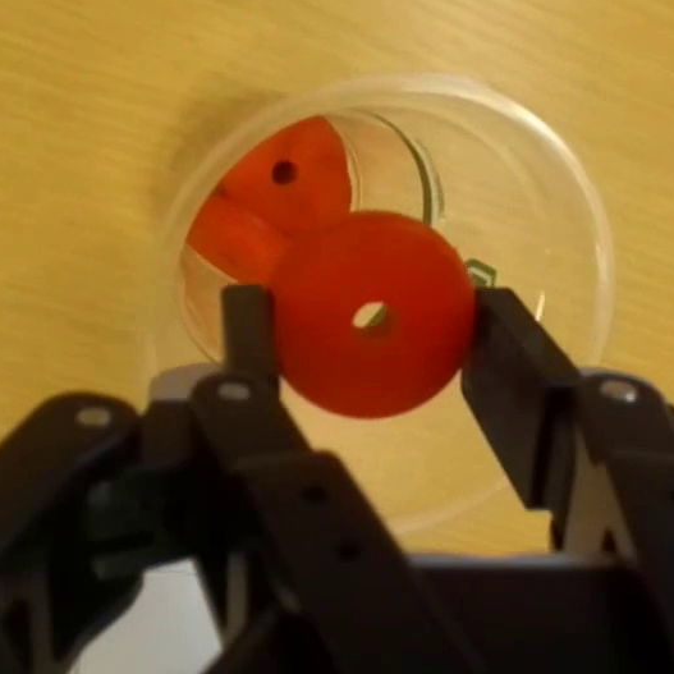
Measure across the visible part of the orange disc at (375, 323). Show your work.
Actual size: about 3.6 cm
Endpoints: (362, 212), (386, 416)
Apparent size = sqrt((386 - 362)^2 + (416 - 212)^2) = 205 px
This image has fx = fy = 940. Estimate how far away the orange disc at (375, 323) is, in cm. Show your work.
Depth = focal length * actual size / apparent size = 940 * 3.6 / 205 = 16.5 cm
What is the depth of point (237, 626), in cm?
10.5
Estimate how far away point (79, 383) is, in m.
0.287
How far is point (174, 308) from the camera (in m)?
0.284
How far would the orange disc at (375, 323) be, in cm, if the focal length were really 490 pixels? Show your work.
Depth = focal length * actual size / apparent size = 490 * 3.6 / 205 = 8.6 cm
